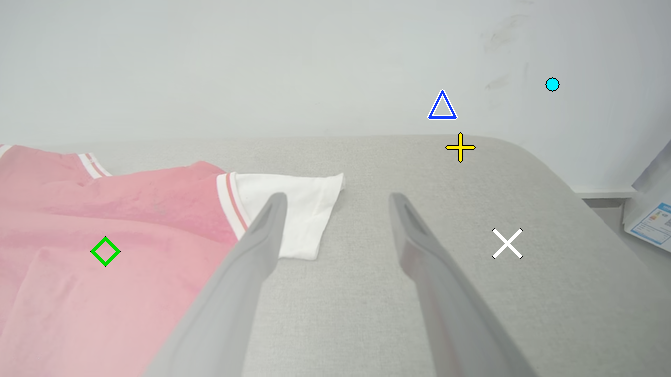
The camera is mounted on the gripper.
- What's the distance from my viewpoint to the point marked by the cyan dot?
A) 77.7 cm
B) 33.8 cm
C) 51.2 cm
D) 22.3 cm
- C) 51.2 cm
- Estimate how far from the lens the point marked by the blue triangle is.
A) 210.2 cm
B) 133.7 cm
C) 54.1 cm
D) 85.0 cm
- C) 54.1 cm
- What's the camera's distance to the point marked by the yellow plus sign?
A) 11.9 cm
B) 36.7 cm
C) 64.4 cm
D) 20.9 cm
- B) 36.7 cm
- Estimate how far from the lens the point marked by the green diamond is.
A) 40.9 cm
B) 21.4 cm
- B) 21.4 cm
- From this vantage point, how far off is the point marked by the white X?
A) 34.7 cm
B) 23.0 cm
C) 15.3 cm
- B) 23.0 cm
